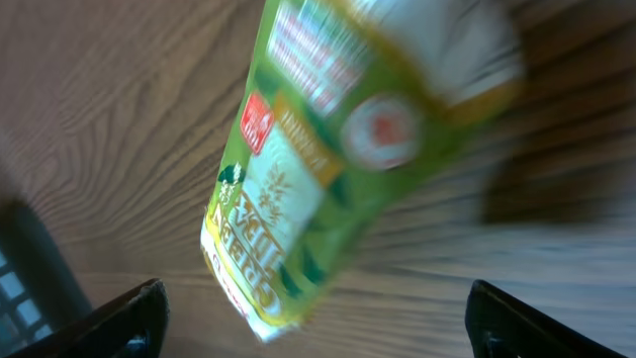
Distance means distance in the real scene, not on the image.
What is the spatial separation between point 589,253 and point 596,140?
3.6 centimetres

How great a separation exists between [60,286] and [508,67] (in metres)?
0.504

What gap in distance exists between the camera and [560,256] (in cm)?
10.3

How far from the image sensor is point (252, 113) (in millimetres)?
90

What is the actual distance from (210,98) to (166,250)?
0.460 ft

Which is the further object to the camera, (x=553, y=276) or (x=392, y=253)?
(x=392, y=253)

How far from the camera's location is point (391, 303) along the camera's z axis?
0.484 ft

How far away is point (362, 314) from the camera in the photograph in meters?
0.160

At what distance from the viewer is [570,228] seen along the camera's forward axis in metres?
0.098

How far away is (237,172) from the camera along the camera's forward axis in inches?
4.08

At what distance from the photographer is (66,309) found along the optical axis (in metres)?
0.395

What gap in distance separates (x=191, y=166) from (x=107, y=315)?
0.405 ft

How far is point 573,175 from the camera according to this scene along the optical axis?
3.65 inches

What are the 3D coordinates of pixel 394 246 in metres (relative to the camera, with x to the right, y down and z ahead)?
(0.031, 0.027, 0.134)

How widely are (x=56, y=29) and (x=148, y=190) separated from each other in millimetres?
115

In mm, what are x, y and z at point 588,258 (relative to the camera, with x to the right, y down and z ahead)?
(82, 24, 99)

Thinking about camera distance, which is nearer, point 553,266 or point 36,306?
point 553,266

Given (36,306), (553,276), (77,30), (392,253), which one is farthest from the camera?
(36,306)

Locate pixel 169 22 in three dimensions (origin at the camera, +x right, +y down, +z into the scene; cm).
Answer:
(-6.9, -7.3, 15.1)

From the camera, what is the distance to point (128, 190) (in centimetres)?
23.7

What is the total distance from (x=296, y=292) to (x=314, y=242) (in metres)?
0.024

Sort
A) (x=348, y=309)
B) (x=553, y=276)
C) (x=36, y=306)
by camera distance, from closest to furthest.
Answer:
1. (x=553, y=276)
2. (x=348, y=309)
3. (x=36, y=306)

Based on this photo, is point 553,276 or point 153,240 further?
point 153,240
